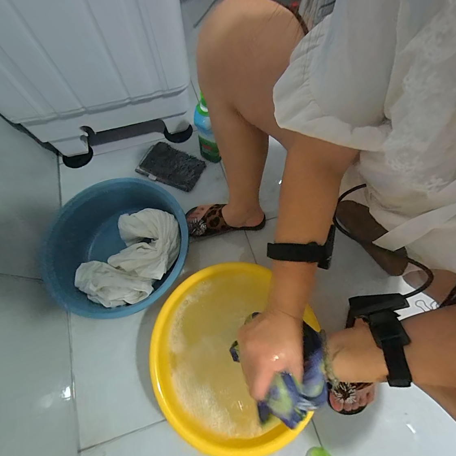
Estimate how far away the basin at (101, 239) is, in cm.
60.0
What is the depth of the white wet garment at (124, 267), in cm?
59.6
